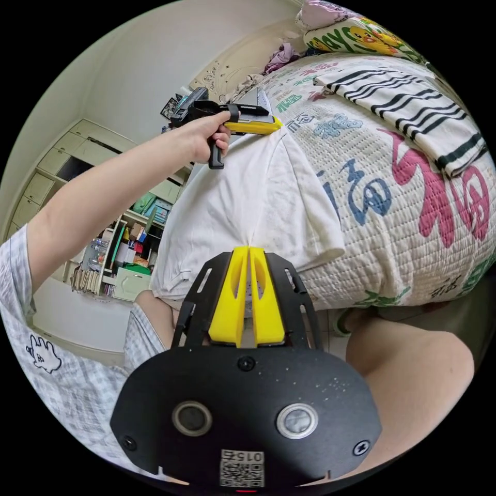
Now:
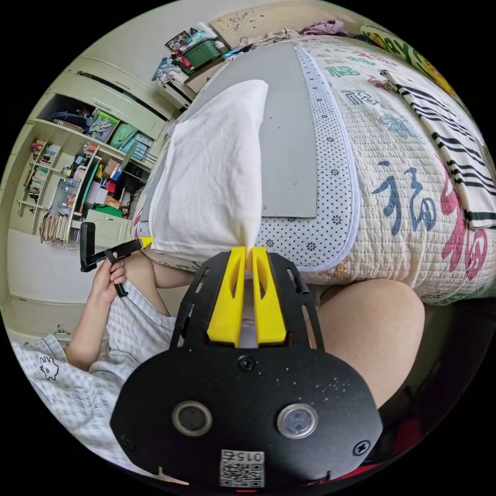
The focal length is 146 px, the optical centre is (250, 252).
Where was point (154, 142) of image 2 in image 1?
[173, 206]
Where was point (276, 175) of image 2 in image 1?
[228, 222]
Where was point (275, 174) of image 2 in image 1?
[227, 222]
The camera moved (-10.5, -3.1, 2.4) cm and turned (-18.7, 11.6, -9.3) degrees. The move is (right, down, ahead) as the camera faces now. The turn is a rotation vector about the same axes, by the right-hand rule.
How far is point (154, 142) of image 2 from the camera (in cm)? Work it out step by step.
In image 1: (173, 206)
Lens distortion: too large to triangulate
Depth ~ 159.7 cm
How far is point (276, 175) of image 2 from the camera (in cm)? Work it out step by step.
In image 1: (228, 222)
Lens distortion: too large to triangulate
Depth ~ 18.3 cm
